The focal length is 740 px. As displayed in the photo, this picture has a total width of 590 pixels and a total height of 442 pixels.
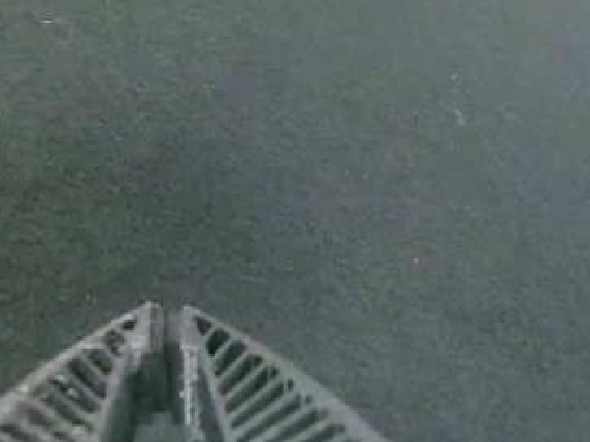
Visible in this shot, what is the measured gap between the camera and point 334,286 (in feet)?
0.849

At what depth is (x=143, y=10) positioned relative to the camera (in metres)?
0.318

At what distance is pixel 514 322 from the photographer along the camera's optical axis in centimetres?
27.5

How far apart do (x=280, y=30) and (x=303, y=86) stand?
0.037m

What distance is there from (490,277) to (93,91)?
0.166m

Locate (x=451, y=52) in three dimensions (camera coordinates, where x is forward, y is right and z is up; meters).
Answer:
(0.373, 0.077, 0.083)

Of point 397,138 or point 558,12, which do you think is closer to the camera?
point 397,138

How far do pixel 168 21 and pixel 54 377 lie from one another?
24.0 cm

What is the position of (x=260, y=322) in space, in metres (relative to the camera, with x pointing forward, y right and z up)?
(0.240, -0.011, -0.033)

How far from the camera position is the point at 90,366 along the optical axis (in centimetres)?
11.2

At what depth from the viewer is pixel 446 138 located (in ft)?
1.081

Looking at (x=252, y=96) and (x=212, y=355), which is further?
(x=252, y=96)

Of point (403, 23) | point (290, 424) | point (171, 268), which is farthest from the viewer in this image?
point (403, 23)

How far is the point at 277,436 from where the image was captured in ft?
0.327

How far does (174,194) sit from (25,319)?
0.071 meters

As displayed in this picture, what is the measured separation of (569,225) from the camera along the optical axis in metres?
0.318

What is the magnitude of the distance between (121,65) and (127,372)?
0.203 metres

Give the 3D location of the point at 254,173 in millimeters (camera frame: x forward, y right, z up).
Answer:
(280, -15, 18)

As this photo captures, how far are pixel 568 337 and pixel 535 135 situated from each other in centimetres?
10.9

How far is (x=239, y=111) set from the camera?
0.978ft

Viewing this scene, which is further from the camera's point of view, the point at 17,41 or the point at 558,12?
the point at 558,12

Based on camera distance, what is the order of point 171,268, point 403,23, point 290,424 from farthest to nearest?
point 403,23 → point 171,268 → point 290,424

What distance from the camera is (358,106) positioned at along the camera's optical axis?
12.77 inches
